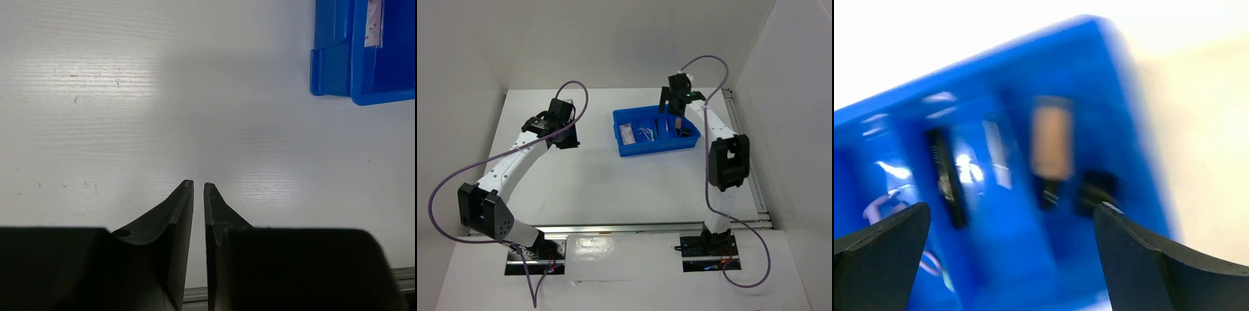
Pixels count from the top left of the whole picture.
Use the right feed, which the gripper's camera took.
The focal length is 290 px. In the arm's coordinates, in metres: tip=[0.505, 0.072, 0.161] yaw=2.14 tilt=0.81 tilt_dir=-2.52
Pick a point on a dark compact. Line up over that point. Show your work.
Dark compact: at (1097, 192)
Where the gripper would land: (1023, 184)
Gap right in the image ≈ 0.063 m
Gap up in the image ≈ -0.002 m
Image right, in the arm's axes = (cos(yaw), sin(yaw)) = (cos(2.14), sin(2.14)) = (-0.539, 0.842)
Image up, in the arm's axes = (-sin(yaw), cos(yaw)) = (-0.842, -0.539)
Move = gap right * image right + gap up * image up = 0.063 * (-0.539, 0.842) + (-0.002) * (-0.842, -0.539) = (-0.032, 0.054) m
New position = tip + move = (0.505, 0.072) + (-0.032, 0.054) = (0.473, 0.126) m
Length of the move = sqrt((-0.032)^2 + 0.054^2) = 0.063 m
Lined up to begin with (within 0.02 m)? 0.063 >= 0.02, so no
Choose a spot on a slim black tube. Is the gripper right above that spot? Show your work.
Slim black tube: at (946, 186)
Where the gripper would land: (1023, 184)
Gap right in the image ≈ -0.075 m
Gap up in the image ≈ -0.002 m
Image right, in the arm's axes = (cos(yaw), sin(yaw)) = (cos(2.14), sin(2.14)) = (-0.539, 0.842)
Image up, in the arm's axes = (-sin(yaw), cos(yaw)) = (-0.842, -0.539)
Move = gap right * image right + gap up * image up = -0.075 * (-0.539, 0.842) + (-0.002) * (-0.842, -0.539) = (0.042, -0.062) m
New position = tip + move = (0.505, 0.072) + (0.042, -0.062) = (0.547, 0.010) m
Length of the move = sqrt(0.042^2 + (-0.062)^2) = 0.075 m
Lined up (within 0.02 m)? 0.075 >= 0.02, so no
